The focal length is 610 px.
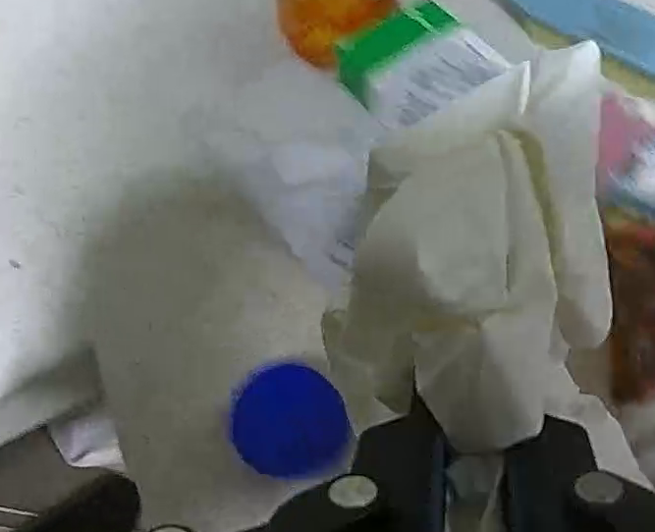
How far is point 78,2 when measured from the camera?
1.449ft

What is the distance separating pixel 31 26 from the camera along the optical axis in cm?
44.8

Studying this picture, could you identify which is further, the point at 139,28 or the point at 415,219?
the point at 139,28

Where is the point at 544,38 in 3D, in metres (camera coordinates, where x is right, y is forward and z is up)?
(0.115, 0.293, 0.125)

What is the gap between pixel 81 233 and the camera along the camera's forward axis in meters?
0.33

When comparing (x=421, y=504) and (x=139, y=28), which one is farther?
(x=139, y=28)

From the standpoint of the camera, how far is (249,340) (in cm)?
27.1

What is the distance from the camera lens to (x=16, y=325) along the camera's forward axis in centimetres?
31.7

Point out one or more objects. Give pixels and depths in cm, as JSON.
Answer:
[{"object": "white rubber glove", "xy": [495, 216], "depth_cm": 9.7}]

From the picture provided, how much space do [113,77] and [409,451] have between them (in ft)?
1.20

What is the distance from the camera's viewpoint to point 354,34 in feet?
0.98

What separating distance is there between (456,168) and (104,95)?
339 millimetres

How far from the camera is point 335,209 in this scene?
0.29m

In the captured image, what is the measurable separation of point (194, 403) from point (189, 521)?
0.05m

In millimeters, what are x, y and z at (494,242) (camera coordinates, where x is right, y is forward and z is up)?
(28, 96, 4)

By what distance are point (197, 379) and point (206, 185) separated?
0.344ft

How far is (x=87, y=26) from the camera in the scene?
418 millimetres

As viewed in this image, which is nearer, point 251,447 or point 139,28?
point 251,447
